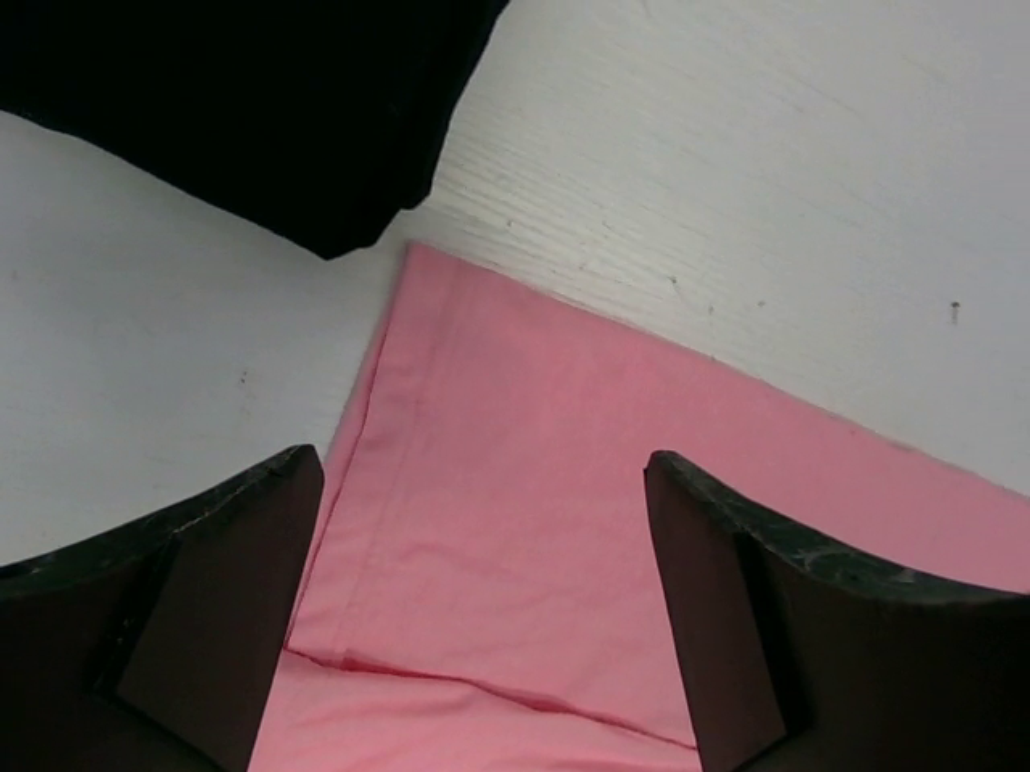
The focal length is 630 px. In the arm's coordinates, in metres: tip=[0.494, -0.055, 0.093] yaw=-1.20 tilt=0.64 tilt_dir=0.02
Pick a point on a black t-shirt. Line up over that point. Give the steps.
Black t-shirt: at (240, 97)
Going straight down, the gripper lands at: (437, 383)
Gap right in the picture ≈ -0.051 m
Gap up in the picture ≈ 0.085 m
Picture right, in the arm's axes = (cos(yaw), sin(yaw)) = (cos(-1.20), sin(-1.20)) = (0.362, -0.932)
Picture up, in the arm's axes = (-sin(yaw), cos(yaw)) = (0.932, 0.362)
Move = gap right × picture right + gap up × picture up = -0.051 × (0.362, -0.932) + 0.085 × (0.932, 0.362) = (0.061, 0.078) m
Target = tip + move = (0.494, -0.055) + (0.061, 0.078) = (0.555, 0.023) m
Distance to move = √(0.061² + 0.078²) = 0.099 m
Lined up before moving (within 0.02 m)? 0.099 ≥ 0.02, so no
